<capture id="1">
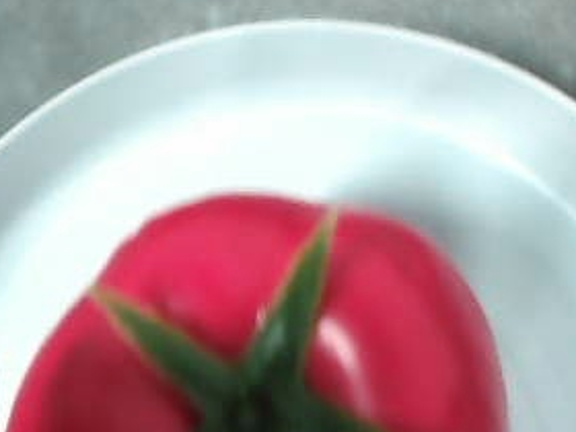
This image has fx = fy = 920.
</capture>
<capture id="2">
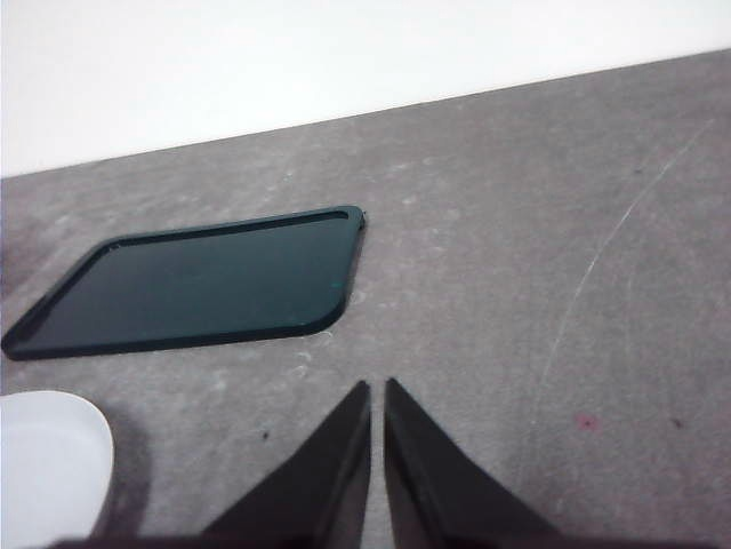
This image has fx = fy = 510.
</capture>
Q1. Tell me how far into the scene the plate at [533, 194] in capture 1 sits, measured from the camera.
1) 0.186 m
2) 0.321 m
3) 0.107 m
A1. 1

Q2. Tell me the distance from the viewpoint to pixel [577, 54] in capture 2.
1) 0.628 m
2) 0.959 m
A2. 1

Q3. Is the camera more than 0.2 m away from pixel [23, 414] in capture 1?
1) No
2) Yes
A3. 1

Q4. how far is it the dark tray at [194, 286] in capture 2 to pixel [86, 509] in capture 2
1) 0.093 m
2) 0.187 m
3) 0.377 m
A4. 2

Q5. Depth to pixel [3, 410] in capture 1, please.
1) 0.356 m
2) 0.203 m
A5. 2

